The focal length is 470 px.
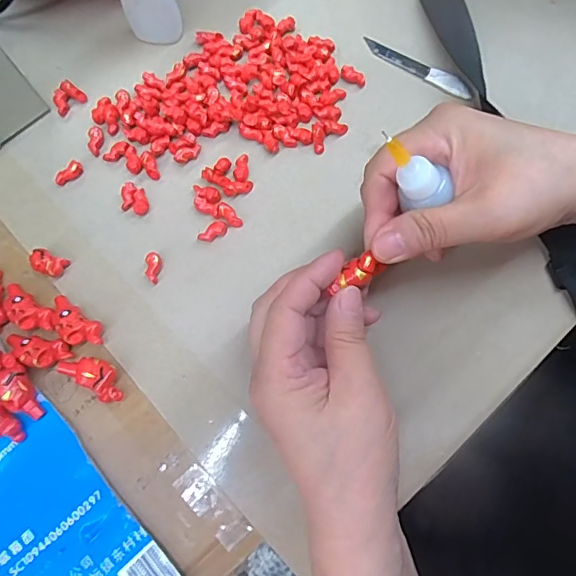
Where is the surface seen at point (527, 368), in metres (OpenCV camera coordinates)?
(0.138, 0.047, 0.274)

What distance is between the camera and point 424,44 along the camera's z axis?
320 millimetres

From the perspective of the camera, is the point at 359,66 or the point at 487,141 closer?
the point at 487,141

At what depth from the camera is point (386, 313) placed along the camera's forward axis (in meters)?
0.28

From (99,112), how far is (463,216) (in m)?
0.24

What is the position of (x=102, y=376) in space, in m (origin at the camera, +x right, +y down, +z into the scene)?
(-0.102, 0.049, 0.261)

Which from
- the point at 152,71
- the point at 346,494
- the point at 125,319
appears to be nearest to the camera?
the point at 346,494

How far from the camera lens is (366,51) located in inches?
12.94

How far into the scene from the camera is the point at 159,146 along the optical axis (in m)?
0.31

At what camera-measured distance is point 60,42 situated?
0.33 metres

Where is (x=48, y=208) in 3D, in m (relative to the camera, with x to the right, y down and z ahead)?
(-0.153, -0.050, 0.302)

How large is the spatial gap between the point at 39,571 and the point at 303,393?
0.17 meters

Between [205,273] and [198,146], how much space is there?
8.6 cm

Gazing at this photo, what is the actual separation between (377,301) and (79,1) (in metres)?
0.30

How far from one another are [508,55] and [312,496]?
0.30 m

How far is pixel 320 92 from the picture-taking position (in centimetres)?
31.4

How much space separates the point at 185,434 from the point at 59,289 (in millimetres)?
117

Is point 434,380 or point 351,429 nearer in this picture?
point 351,429

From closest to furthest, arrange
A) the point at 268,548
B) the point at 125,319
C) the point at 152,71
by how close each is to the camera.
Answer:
the point at 268,548
the point at 125,319
the point at 152,71

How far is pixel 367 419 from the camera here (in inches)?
8.20

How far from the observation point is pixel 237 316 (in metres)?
0.28

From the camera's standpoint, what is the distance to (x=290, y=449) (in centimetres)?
20.7
